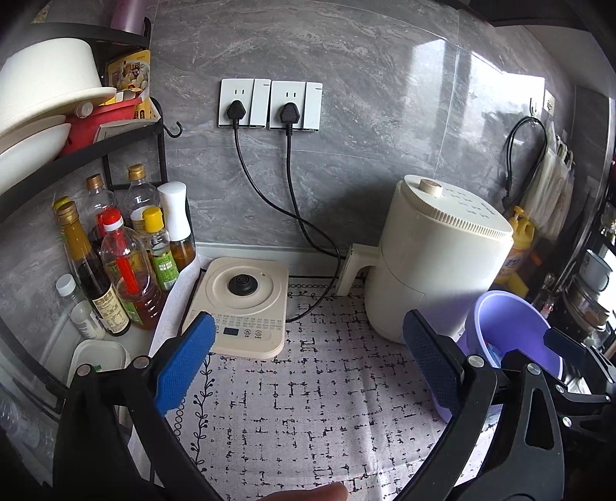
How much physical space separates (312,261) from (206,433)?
0.397 metres

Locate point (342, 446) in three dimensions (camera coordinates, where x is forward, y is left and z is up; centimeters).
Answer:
(23.4, -4.8, -27.0)

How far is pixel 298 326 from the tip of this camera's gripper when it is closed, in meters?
0.300

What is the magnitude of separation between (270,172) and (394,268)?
27.6 cm

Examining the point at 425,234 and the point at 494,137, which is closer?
the point at 425,234

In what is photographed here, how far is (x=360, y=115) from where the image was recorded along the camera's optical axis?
371 mm

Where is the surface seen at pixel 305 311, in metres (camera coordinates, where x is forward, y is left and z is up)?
(0.441, 0.004, -0.123)

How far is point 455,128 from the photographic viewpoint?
379 millimetres

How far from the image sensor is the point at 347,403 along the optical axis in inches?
11.51

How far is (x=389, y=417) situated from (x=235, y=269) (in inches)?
15.62

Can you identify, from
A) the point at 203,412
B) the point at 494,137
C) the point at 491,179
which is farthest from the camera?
the point at 491,179

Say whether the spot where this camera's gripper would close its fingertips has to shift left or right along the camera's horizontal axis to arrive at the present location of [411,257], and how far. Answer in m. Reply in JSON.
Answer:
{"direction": "right", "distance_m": 0.145}

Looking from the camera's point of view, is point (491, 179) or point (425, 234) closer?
point (425, 234)

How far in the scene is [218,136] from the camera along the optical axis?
0.373 m

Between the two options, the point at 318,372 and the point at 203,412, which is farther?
the point at 318,372

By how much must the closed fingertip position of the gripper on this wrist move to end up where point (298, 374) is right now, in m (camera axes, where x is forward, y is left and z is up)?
(0.198, 0.014, -0.163)

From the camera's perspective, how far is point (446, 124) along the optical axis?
37.6 centimetres

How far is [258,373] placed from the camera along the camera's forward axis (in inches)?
12.71

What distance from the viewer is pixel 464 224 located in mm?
250

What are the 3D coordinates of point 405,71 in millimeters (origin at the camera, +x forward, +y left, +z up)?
(318, -181, 322)

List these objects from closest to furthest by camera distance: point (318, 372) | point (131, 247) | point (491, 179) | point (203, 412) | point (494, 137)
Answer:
point (203, 412) → point (131, 247) → point (318, 372) → point (494, 137) → point (491, 179)

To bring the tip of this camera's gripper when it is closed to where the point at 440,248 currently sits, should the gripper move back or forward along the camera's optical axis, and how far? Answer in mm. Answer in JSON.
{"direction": "forward", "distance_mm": 141}

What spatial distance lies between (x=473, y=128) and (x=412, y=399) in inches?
21.44

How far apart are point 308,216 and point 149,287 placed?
0.332m

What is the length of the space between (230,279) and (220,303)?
0.066m

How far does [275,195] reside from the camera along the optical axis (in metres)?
0.449

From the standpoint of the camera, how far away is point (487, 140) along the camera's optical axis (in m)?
0.387
